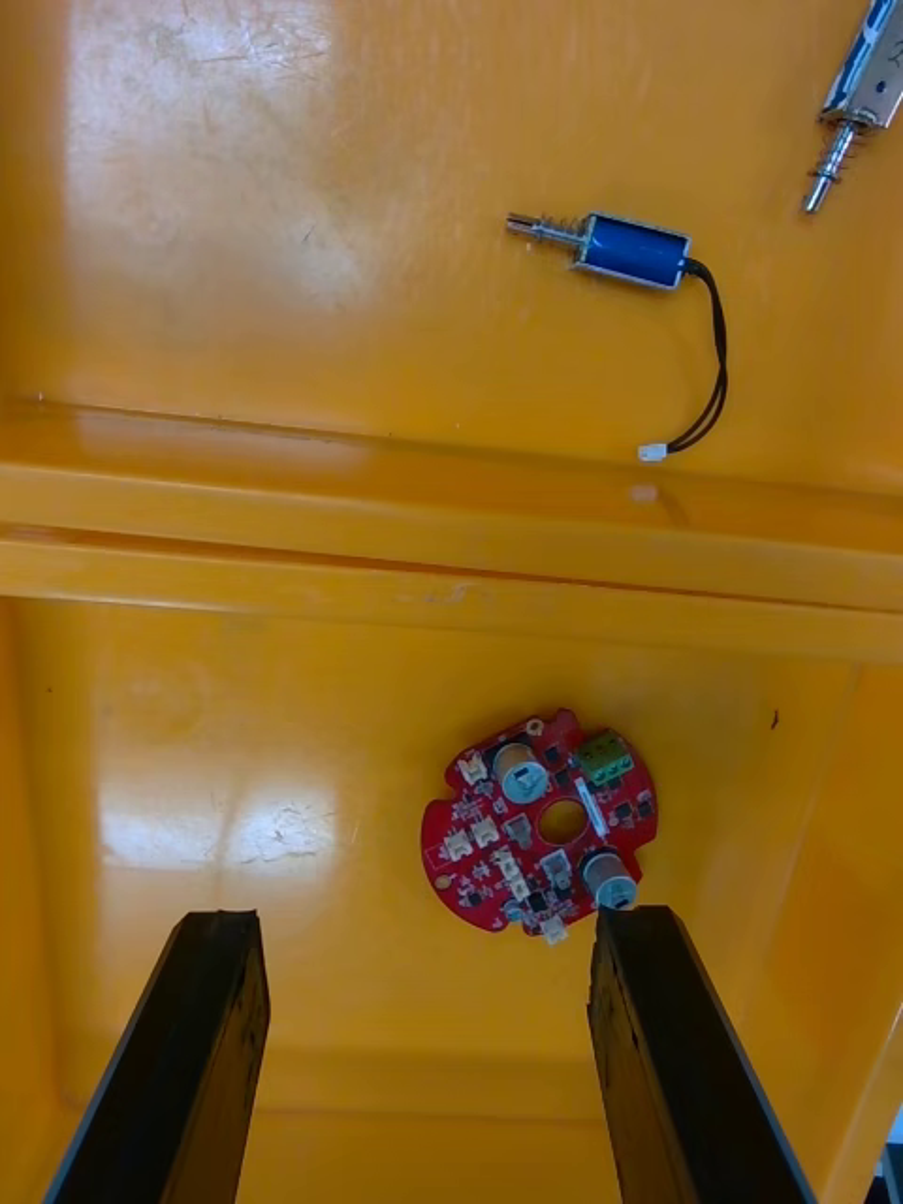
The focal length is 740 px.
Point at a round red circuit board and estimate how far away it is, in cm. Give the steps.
Position in the image: (572, 796)
Edge pixels: (440, 898), (634, 752)
Apparent span = √((634 - 440)² + (898 - 752)²) = 243 px
Physical span ≈ 9.1 cm
Distance from the camera = focal length · physical span / apparent span = 740 · 9.1 / 243 = 27.7 cm
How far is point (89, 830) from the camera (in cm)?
28.0
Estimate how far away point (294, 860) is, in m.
0.287
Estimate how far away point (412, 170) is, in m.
0.210
